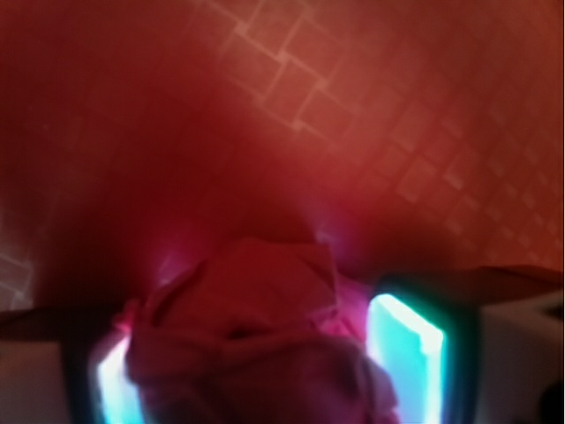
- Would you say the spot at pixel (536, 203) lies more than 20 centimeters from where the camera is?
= Nope
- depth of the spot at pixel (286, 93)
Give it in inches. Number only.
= 2
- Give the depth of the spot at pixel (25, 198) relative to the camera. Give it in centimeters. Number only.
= 5
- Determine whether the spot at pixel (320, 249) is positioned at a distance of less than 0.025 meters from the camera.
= Nope
